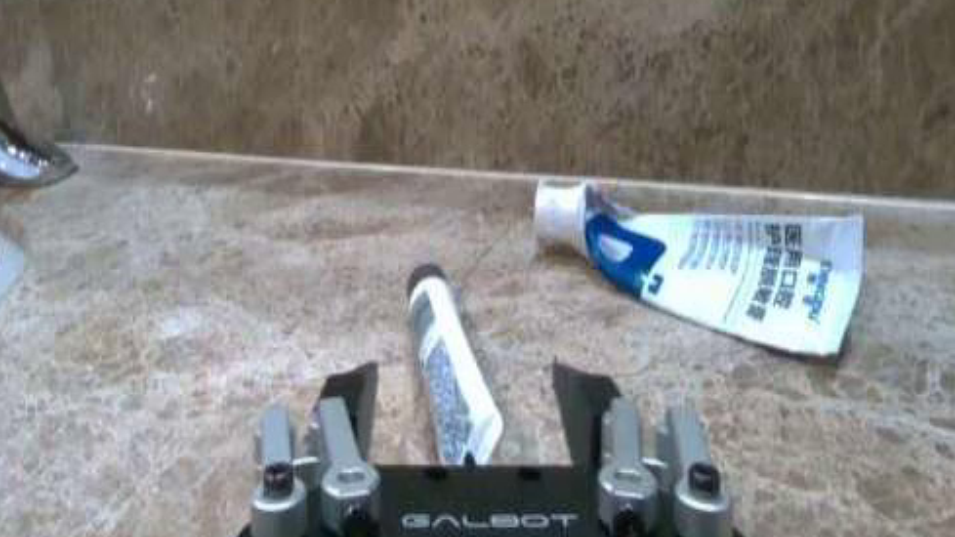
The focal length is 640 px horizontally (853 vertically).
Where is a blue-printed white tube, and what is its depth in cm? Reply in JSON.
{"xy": [719, 268], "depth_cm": 28.9}
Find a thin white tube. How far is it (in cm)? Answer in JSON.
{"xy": [446, 362], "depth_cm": 23.7}
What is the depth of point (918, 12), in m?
0.314
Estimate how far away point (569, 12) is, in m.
0.392
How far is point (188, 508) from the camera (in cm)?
22.8
